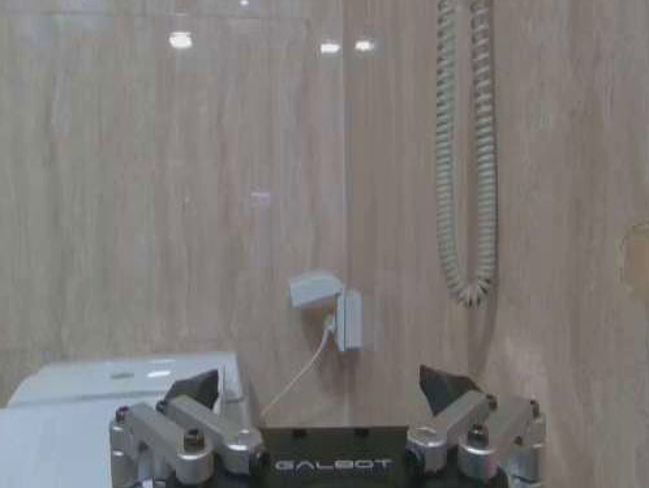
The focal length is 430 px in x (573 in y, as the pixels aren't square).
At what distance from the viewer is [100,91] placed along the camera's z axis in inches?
36.37

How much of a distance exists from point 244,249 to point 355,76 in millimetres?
369

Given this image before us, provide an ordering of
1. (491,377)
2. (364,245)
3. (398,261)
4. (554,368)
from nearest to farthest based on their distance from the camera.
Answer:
(554,368) < (491,377) < (398,261) < (364,245)

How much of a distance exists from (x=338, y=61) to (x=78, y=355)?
29.98 inches

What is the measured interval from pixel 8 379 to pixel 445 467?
3.331 ft

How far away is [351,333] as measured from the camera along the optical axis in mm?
833

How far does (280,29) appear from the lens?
0.988 meters

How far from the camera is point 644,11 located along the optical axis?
21.9cm

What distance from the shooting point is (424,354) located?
505 millimetres

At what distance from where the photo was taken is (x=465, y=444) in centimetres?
12.3

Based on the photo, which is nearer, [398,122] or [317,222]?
[398,122]

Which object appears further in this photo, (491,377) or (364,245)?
(364,245)

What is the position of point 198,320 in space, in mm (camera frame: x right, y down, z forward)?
(-278, 127, 924)

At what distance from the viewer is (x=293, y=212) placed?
96.7 cm

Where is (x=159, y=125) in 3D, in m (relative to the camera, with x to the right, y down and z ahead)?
(-0.373, -0.201, 0.943)

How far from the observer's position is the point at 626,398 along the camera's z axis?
8.95 inches

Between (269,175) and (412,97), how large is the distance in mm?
484

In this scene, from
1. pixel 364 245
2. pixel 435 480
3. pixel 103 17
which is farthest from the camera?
pixel 103 17

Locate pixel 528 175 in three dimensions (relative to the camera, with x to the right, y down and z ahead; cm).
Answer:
(14.7, -3.7, 30.9)

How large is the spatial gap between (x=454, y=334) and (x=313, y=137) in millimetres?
629

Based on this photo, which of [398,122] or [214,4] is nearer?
[398,122]

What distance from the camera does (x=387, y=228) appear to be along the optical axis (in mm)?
655

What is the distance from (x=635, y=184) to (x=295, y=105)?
822mm
